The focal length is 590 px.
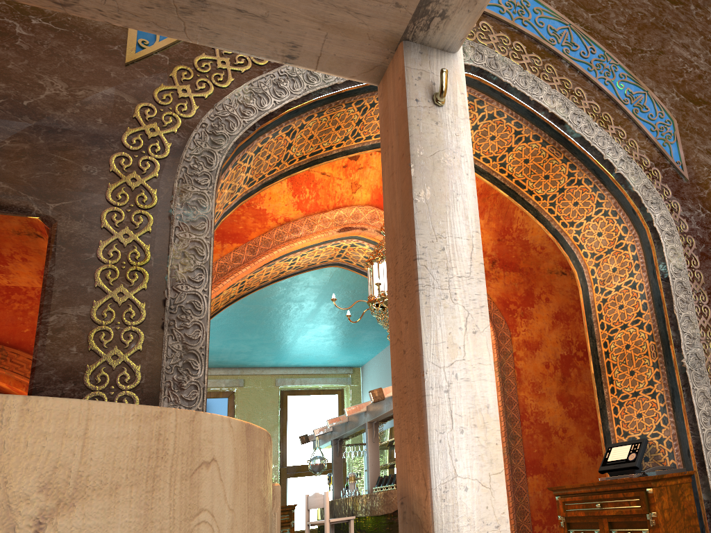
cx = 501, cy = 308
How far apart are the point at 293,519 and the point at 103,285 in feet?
35.8

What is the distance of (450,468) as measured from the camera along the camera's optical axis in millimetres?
1508

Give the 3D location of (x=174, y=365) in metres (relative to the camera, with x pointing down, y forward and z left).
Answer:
(0.30, 3.10, 1.69)

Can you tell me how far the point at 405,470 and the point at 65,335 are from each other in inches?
94.4

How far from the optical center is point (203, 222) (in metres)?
3.38

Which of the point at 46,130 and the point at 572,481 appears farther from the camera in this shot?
the point at 572,481

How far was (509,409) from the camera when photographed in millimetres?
7769

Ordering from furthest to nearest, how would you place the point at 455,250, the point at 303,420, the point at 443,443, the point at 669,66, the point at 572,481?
1. the point at 303,420
2. the point at 572,481
3. the point at 669,66
4. the point at 455,250
5. the point at 443,443

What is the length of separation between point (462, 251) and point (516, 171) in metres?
4.27

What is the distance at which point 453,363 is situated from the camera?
1604 mm

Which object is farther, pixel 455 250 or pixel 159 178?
pixel 159 178

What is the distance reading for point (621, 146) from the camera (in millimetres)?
5532

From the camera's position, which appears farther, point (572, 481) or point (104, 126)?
point (572, 481)

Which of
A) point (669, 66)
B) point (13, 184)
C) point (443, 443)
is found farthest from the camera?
point (669, 66)

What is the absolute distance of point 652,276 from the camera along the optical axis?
5327mm

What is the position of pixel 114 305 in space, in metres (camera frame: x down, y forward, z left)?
(-0.02, 3.14, 2.04)

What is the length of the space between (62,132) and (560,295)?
21.4 ft

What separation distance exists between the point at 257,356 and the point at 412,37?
12.2m

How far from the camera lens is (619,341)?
18.6 feet

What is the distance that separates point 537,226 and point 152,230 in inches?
237

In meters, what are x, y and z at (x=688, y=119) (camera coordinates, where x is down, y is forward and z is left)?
(-1.99, 6.19, -1.96)

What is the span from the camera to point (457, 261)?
5.61 ft

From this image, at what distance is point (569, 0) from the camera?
19.1 ft
